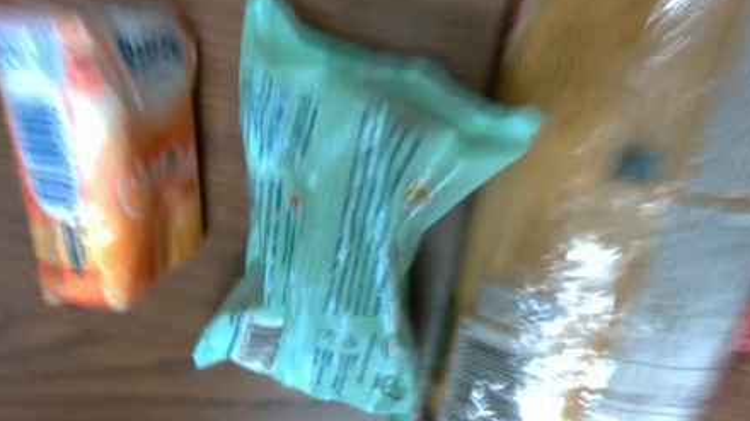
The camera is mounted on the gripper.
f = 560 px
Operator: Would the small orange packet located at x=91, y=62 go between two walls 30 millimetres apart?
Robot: no
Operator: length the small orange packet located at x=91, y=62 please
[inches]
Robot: 3 inches
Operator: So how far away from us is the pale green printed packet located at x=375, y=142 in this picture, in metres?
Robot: 0.14 metres
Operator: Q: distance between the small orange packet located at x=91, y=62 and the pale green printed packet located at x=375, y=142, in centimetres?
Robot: 7 centimetres
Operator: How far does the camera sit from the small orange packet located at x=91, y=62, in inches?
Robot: 5 inches
